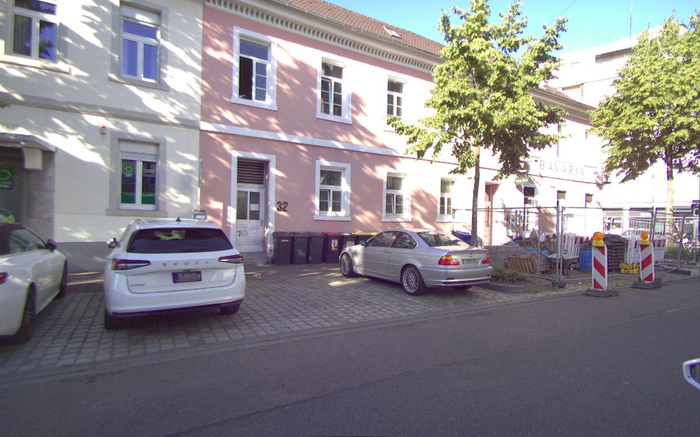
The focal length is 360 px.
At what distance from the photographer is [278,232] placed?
459 inches

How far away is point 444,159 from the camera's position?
53.2 ft

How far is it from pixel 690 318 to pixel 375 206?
9.85 metres

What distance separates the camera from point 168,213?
10.6 m

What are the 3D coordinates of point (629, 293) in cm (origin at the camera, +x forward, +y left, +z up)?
(837, -646, -162)

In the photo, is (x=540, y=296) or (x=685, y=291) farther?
(x=685, y=291)

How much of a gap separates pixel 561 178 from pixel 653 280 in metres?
11.9

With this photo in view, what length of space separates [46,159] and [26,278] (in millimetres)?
6512

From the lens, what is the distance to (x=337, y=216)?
13486 millimetres

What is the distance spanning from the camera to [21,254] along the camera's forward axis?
473 centimetres

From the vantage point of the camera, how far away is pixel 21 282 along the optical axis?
4.25 metres

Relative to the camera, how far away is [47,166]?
9.20 m

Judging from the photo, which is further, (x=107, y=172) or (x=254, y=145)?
(x=254, y=145)

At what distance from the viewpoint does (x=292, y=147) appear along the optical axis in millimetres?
12582

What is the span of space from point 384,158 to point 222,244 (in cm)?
1044

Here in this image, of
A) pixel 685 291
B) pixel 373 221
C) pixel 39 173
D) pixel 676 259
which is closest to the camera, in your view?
pixel 685 291

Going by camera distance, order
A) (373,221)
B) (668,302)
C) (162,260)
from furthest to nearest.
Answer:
(373,221) → (668,302) → (162,260)

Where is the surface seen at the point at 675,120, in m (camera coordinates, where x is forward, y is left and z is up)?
(14.75, -13.26, 3.98)

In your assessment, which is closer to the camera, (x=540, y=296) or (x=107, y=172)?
(x=540, y=296)

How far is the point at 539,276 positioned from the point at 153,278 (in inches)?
366

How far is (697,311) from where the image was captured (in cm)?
654

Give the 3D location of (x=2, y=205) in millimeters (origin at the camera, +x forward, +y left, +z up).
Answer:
(9373, 9143, 405)

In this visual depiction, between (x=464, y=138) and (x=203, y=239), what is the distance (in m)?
8.17
